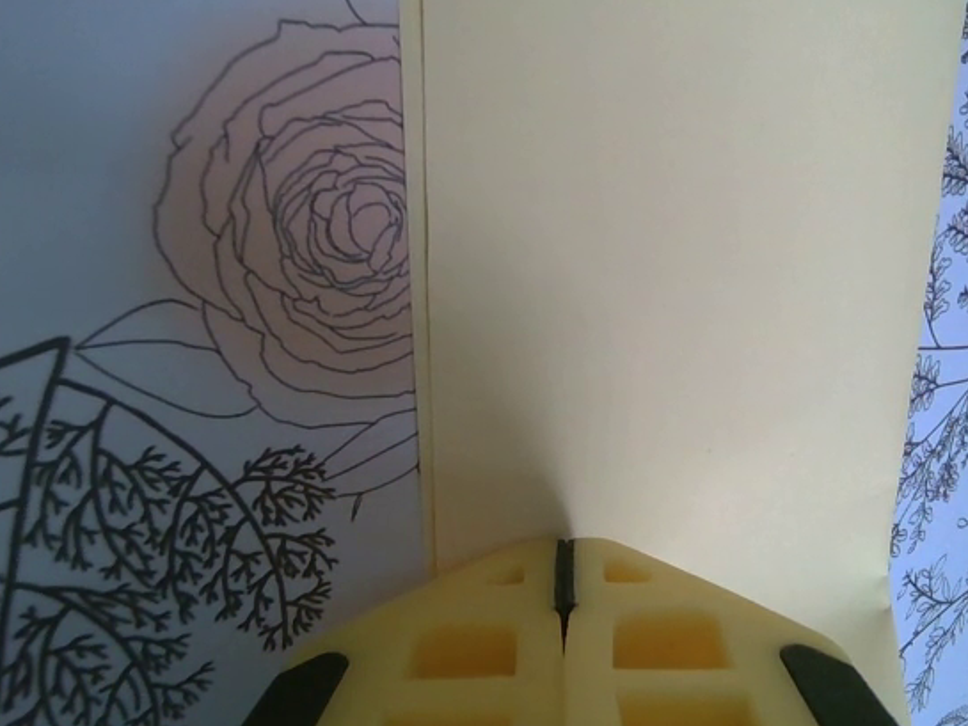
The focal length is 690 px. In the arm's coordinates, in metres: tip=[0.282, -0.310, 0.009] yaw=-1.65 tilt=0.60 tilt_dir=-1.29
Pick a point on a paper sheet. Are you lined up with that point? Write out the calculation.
Paper sheet: pixel (686, 96)
Where the gripper would land, going straight down: (557, 570)
Gap right in the picture ≈ 0.020 m
Gap up in the picture ≈ 0.062 m
Picture right, in the arm's axes = (cos(yaw), sin(yaw)) = (cos(-1.65), sin(-1.65)) = (-0.079, -0.997)
Picture up, in the arm's axes = (-sin(yaw), cos(yaw)) = (0.997, -0.079)
Move = gap right * picture right + gap up * picture up = 0.020 * (-0.079, -0.997) + 0.062 * (0.997, -0.079) = (0.060, -0.025) m
New position = tip + move = (0.282, -0.310) + (0.060, -0.025) = (0.342, -0.335) m
Length of the move = sqrt(0.060^2 + (-0.025)^2) = 0.065 m
Lined up (within 0.02 m)? 0.065 >= 0.02, so no
